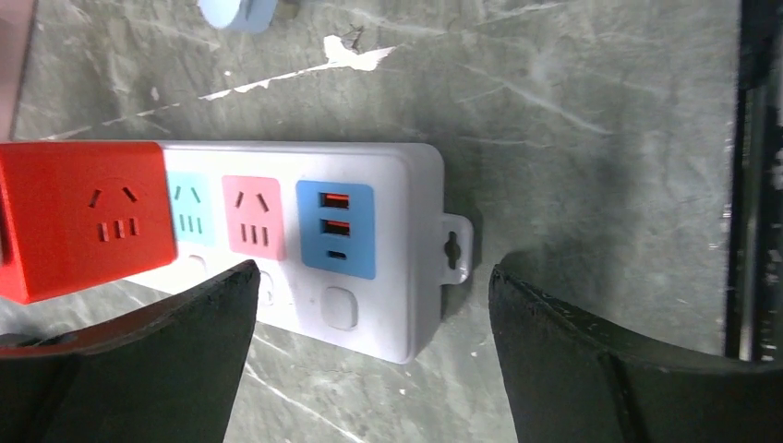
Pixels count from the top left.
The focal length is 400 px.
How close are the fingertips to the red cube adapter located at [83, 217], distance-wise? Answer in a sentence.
The red cube adapter located at [83, 217] sits 12 cm from the gripper's fingertips.

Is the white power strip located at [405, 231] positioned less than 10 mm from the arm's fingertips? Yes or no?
No

